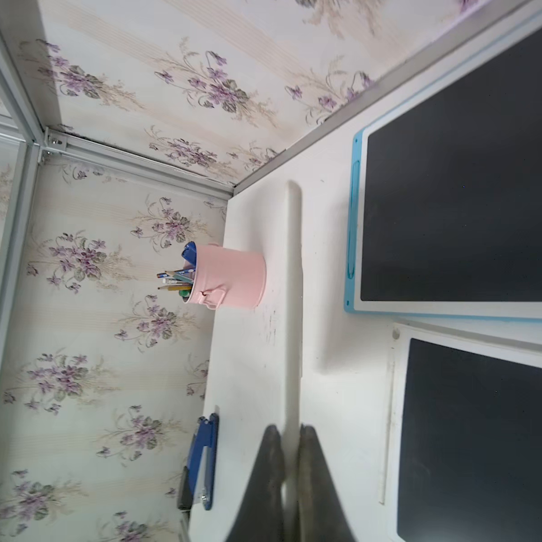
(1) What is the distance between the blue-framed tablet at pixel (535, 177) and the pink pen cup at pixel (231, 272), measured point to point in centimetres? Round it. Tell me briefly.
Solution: About 37 centimeters apart.
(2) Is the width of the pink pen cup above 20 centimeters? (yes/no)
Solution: No.
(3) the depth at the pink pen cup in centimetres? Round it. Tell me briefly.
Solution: 47 centimeters from the camera.
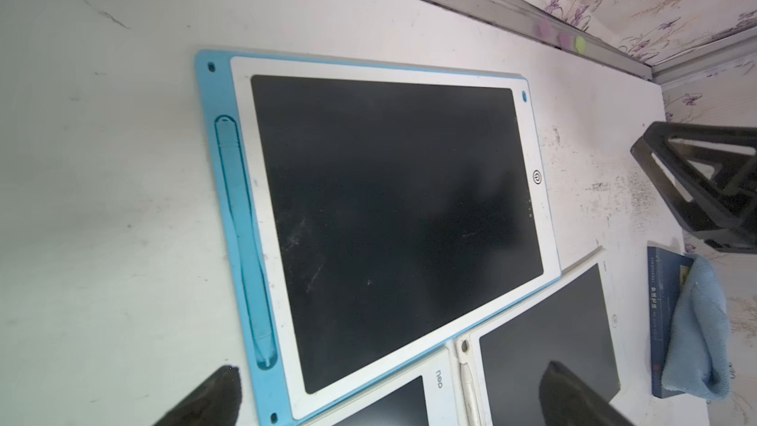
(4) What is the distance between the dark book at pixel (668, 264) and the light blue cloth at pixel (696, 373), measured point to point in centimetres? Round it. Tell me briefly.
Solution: About 14 centimeters apart.
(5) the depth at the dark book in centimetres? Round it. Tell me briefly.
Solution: 45 centimeters from the camera.
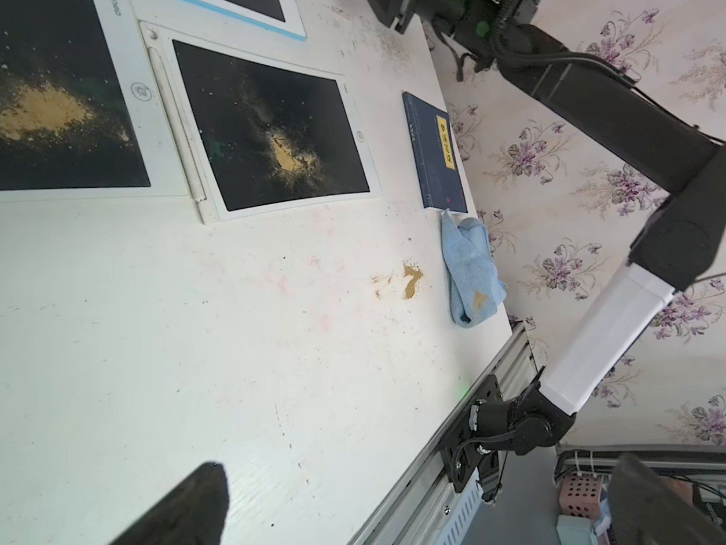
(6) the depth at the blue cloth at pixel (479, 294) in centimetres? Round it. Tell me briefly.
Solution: 64 centimeters from the camera.
